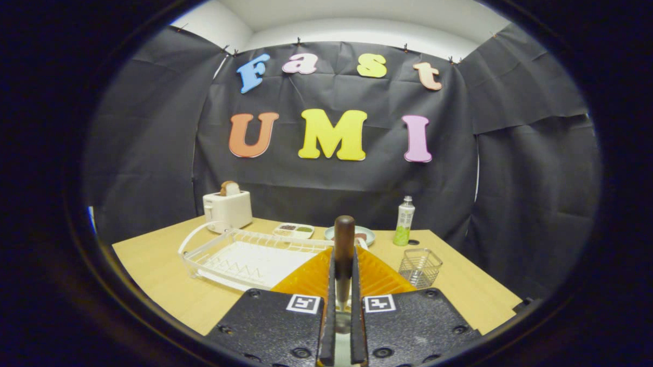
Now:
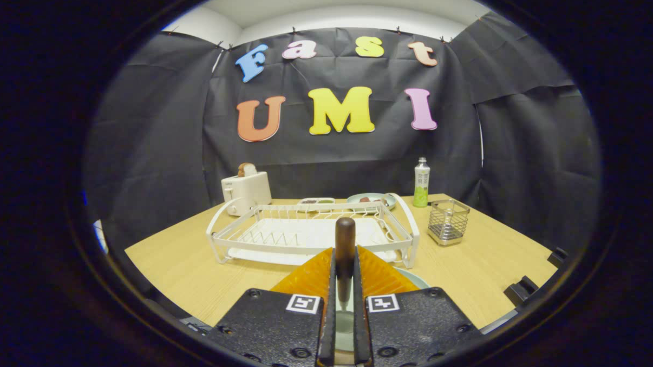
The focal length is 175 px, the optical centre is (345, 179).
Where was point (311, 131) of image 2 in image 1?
[300, 154]
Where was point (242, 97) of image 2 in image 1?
[237, 108]
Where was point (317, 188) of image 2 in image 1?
[299, 213]
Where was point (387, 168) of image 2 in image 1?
[373, 200]
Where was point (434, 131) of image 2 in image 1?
[428, 164]
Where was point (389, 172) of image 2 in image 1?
[374, 205]
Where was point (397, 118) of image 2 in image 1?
[390, 147]
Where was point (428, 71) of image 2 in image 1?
[431, 96]
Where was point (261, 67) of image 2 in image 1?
[260, 79]
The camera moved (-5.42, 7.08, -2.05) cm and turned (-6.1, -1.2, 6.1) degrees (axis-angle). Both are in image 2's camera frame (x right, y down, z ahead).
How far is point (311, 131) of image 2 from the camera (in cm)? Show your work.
In image 1: (300, 154)
Lens distortion: too large to triangulate
Depth by eye ~ 85.2 cm
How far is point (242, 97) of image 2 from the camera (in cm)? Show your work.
In image 1: (237, 108)
Lens distortion: too large to triangulate
Depth by eye ~ 76.6 cm
